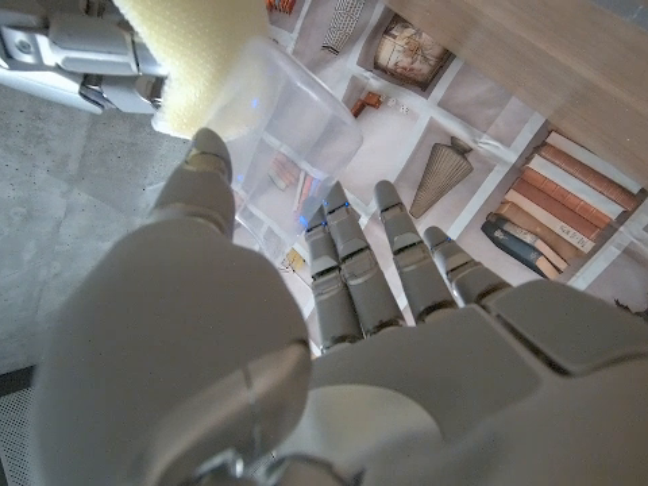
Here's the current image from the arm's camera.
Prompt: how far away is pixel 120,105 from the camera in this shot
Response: It's about 0.204m away.

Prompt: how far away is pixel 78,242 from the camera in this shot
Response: It's about 0.963m away.

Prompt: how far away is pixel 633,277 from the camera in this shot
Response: It's about 0.352m away.

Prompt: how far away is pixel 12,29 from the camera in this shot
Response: It's about 0.131m away.

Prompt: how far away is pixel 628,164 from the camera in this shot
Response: It's about 0.327m away.

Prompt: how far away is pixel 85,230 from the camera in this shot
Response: It's about 0.952m away.

